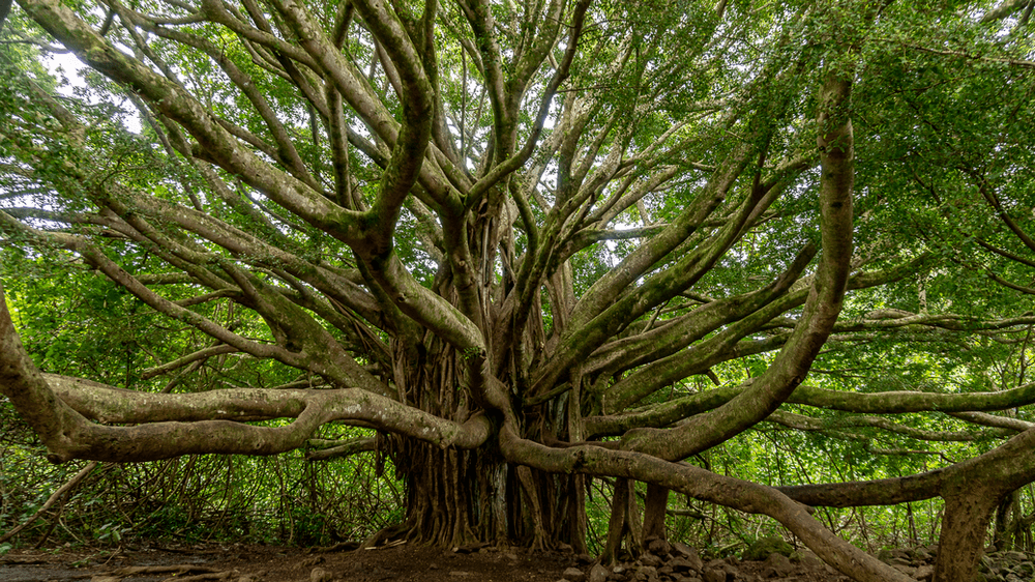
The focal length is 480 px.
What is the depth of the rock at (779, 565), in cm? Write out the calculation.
Edges: (761, 571), (793, 571)
True span ~ 24.8 cm
Apparent span = 793 - 761 = 32 px
Distance = focal length * true span / apparent span = 480 * 24.8 / 32 = 372.0 cm
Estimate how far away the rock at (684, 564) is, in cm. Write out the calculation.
Edges: (667, 562), (702, 564)
True span ~ 26.2 cm
Apparent span = sqrt((702 - 667)**2 + (564 - 562)**2) = 35 px
Distance = focal length * true span / apparent span = 480 * 26.2 / 35 = 359.3 cm
